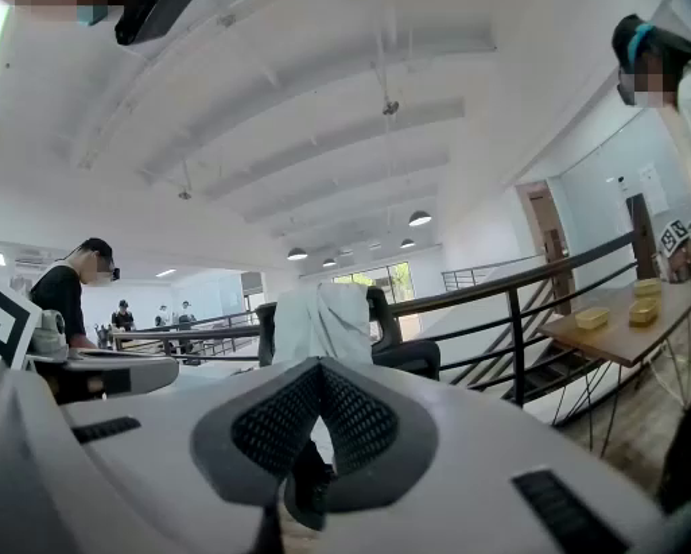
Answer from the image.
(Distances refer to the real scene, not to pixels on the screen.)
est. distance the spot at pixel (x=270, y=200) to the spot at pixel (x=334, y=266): 3.3 metres
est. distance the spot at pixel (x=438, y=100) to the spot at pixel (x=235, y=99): 3.2 metres
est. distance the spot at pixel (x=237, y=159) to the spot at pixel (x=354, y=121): 2.2 metres
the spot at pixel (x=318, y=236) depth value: 6.7 metres
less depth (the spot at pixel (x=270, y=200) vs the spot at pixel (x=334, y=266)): The spot at pixel (x=270, y=200)
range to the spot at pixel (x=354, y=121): 2.9 metres
